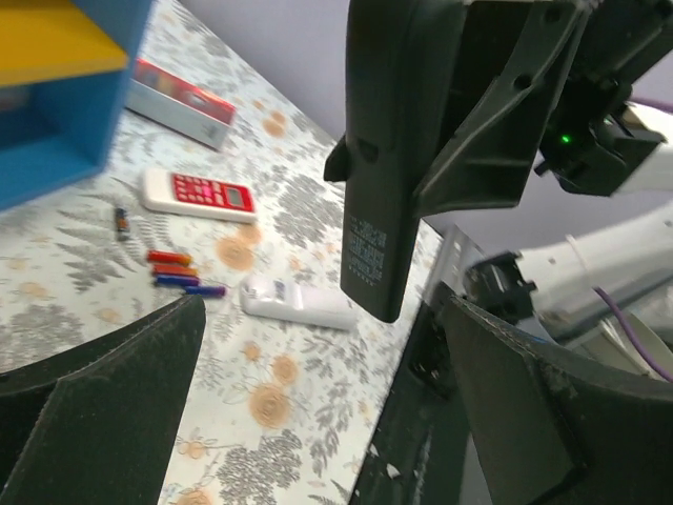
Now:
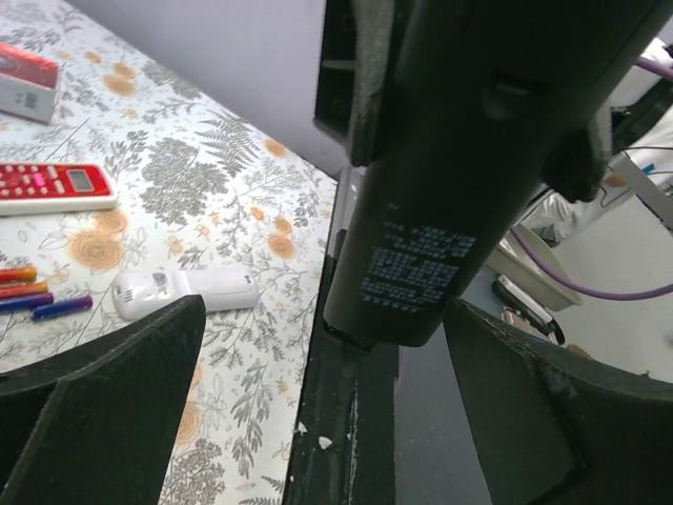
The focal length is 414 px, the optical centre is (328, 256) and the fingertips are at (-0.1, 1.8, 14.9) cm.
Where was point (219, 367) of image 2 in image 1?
[312, 374]
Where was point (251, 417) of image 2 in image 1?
[331, 425]
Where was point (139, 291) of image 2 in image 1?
[261, 293]
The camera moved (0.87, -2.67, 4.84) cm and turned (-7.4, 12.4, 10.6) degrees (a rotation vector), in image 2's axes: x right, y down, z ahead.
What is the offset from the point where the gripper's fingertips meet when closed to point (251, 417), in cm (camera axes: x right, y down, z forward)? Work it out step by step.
Match in image 1: (331, 425)
Lens distortion: small
With the camera's turn undone = (331, 425) rotated by (7.4, -12.4, -10.6) degrees = (268, 372)
Shift in y = 372 - 417 = -45 px
Pixels from centre = 372 - 256 = 116 px
Depth = (focal length · move down - pixels from centre · move ahead) / shift = (414 · (-2.67) - 116 · 4.84) / (-45) = (-1105.38 - 561.44) / (-45) = -1666.82 / (-45) = 37.0 cm
Right of the camera = (x - centre x) · depth / focal length = (251 - 328) · 37.0 / 414 = -6.9 cm
Down from the camera = (y - centre y) · depth / focal length = (417 - 256) · 37.0 / 414 = 14.4 cm
Offset = (right, down, depth) - fingertips = (-6.9, 14.4, 37.0) - (-0.1, 1.8, 14.9) = (-6.8, 12.6, 22.1) cm
Between the fingers? no
